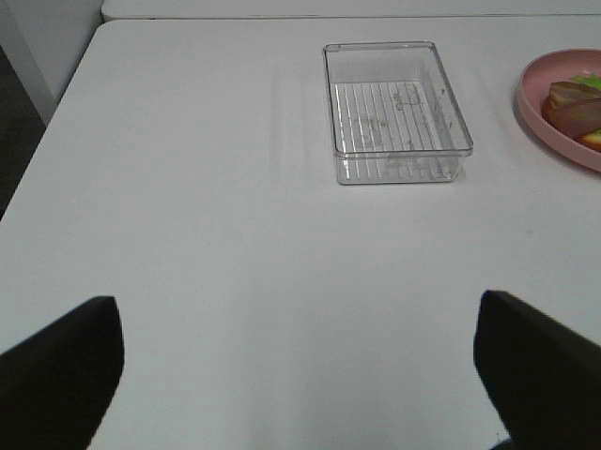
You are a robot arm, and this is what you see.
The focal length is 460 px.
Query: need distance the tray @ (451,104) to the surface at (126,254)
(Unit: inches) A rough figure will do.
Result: 14 inches
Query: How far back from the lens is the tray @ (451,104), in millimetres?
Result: 489 millimetres
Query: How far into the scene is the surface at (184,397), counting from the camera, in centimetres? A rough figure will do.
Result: 34 centimetres
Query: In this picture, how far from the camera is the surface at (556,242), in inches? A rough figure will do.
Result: 17 inches
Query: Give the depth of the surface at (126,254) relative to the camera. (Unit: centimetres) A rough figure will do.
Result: 42 centimetres
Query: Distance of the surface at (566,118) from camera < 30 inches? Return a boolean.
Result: true
